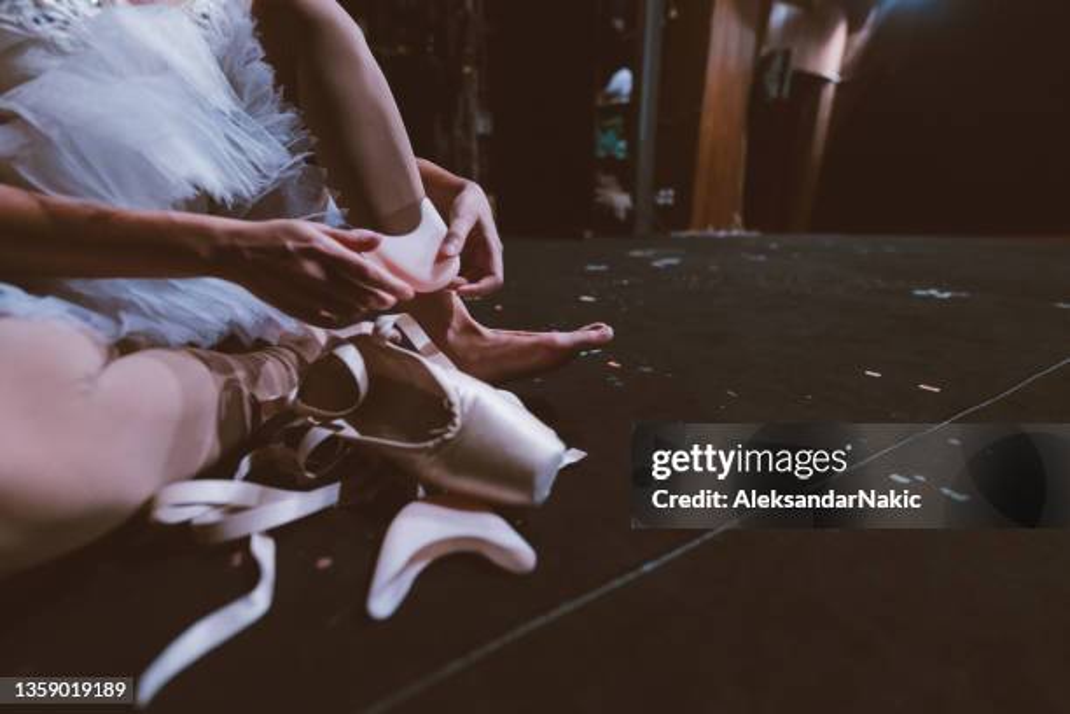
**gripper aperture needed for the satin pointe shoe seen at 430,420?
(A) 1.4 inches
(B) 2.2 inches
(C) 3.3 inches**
(C)

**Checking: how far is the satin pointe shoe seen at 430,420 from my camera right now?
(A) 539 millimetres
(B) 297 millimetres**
(A)

